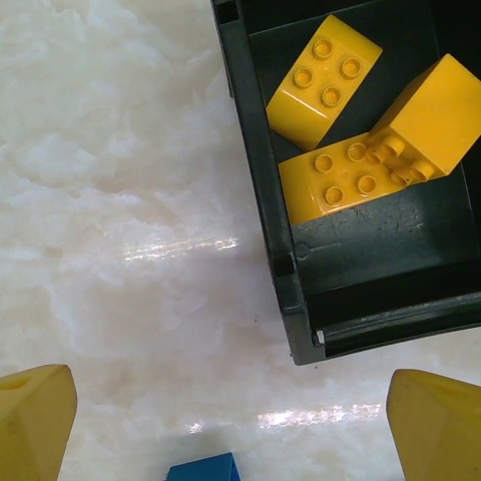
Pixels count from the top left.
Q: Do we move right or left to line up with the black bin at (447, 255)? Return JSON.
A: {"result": "right"}
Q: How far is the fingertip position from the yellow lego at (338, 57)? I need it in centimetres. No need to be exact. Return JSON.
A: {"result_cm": 16}
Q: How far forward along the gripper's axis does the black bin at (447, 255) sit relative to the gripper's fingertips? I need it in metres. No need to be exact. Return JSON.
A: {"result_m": 0.12}
